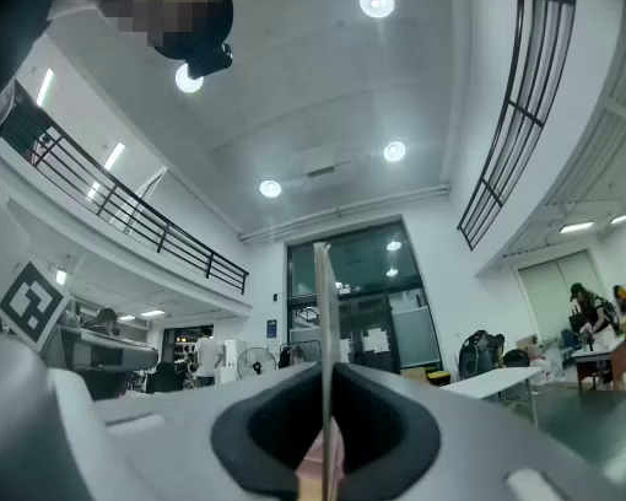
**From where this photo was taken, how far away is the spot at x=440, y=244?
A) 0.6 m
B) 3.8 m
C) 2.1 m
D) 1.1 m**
B

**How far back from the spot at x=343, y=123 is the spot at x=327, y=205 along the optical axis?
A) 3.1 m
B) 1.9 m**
B

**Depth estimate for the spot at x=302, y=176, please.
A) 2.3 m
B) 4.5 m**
B

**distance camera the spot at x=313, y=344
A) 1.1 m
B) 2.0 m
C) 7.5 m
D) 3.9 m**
D

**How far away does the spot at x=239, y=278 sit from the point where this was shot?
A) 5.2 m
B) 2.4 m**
A

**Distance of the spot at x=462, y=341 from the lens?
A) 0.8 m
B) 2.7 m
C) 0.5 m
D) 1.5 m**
B

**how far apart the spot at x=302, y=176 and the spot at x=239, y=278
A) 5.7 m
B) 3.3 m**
B

